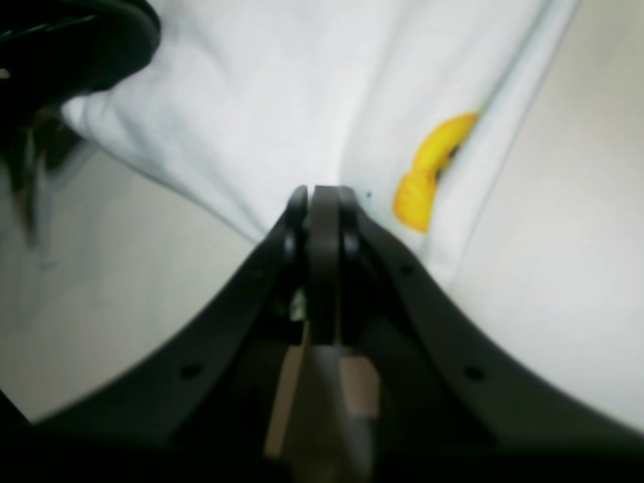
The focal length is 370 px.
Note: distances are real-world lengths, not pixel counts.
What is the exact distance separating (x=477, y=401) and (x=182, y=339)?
49 mm

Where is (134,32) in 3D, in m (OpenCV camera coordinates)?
(-0.086, -0.096, 0.171)

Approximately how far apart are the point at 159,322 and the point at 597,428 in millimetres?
146

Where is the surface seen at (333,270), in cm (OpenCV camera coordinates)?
(0.3, 0.7, 9.1)

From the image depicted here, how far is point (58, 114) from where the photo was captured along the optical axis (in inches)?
7.97

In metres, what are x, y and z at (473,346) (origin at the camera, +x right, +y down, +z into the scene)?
(0.026, 0.018, 0.063)

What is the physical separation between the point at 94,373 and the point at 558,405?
0.180 metres

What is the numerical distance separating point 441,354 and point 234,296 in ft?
0.136

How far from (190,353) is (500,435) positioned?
1.88 inches

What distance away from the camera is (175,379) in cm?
5.7

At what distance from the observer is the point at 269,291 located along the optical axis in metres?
0.077

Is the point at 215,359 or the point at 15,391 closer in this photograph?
the point at 215,359

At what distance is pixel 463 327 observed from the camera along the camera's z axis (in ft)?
0.220

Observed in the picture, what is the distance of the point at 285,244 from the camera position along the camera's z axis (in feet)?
0.303

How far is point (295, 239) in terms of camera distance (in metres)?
0.096

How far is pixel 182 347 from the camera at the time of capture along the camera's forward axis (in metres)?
0.063

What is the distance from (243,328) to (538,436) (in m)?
0.048

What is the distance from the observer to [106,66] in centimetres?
17.5

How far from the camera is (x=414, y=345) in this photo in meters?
0.067

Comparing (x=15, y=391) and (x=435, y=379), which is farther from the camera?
(x=15, y=391)
